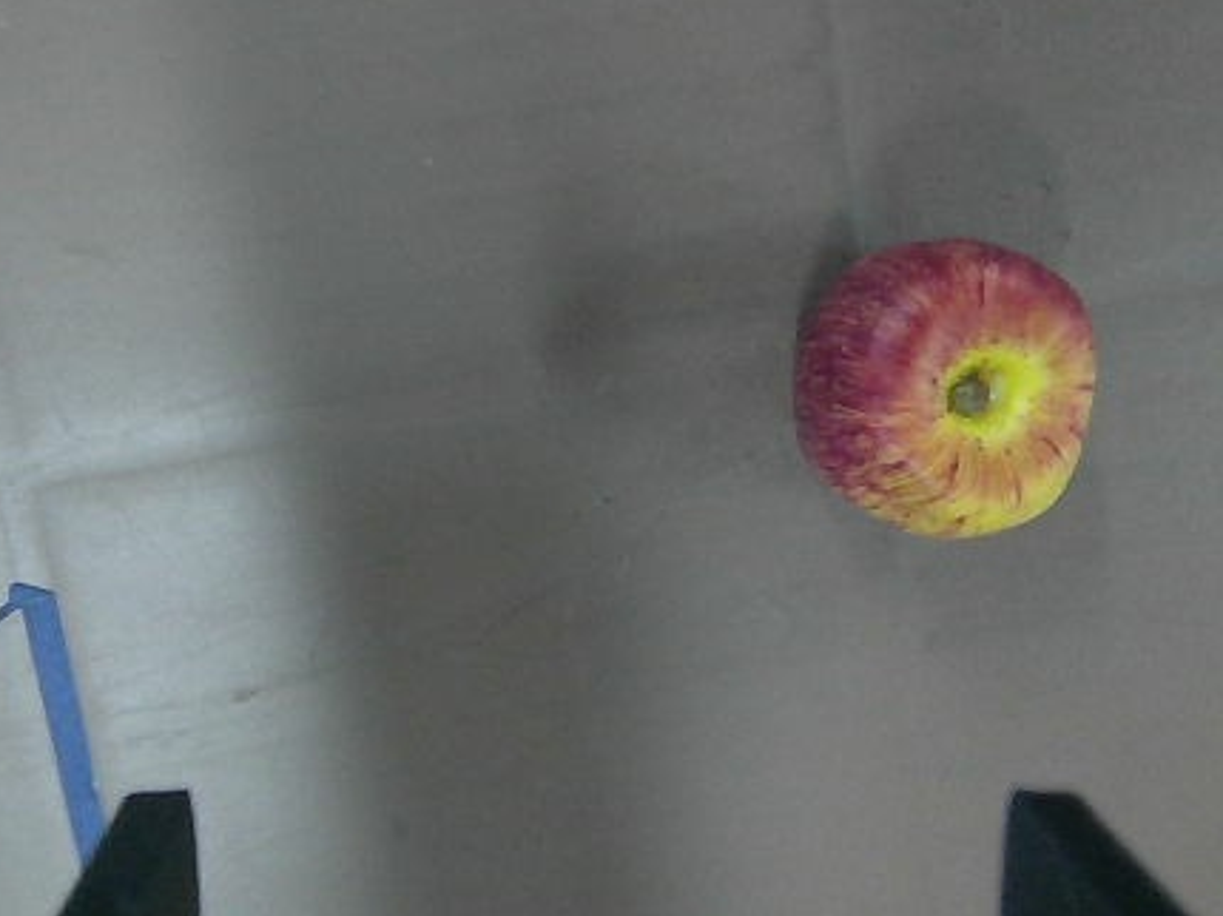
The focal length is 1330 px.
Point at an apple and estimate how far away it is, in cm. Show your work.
Location: (945, 354)
Edges: (794, 388), (1093, 388)
Apparent size = 1093 - 794 = 299 px
True size ≈ 5.8 cm
Depth = focal length · true size / apparent size = 1330 · 5.8 / 299 = 25.8 cm
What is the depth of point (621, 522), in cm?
33.2
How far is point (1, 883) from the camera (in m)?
0.354
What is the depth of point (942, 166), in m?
0.314
